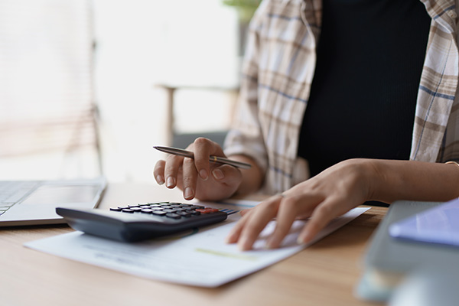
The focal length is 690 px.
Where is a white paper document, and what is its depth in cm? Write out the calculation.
Pixel: (183, 252)
Edges: (27, 245), (367, 209)
Span in the image = √((367 − 27)² + (245 − 209)²) = 342 px
Real span ≈ 29.0 cm
Distance from the camera = focal length × real span ÷ span in the image = 690 × 29.0 ÷ 342 = 58.5 cm
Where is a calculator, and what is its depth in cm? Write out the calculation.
Pixel: (141, 220)
Edges: (59, 214), (227, 216)
Span in the image = √((227 − 59)² + (216 − 214)²) = 168 px
Real span ≈ 15.4 cm
Distance from the camera = focal length × real span ÷ span in the image = 690 × 15.4 ÷ 168 = 63.2 cm
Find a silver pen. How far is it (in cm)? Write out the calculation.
Pixel: (210, 157)
Edges: (153, 147), (251, 166)
Span in the image = √((251 − 153)² + (166 − 147)²) = 100 px
Real span ≈ 11.4 cm
Distance from the camera = focal length × real span ÷ span in the image = 690 × 11.4 ÷ 100 = 78.7 cm
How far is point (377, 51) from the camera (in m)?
1.12
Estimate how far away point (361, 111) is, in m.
1.12
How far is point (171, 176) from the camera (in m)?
0.80
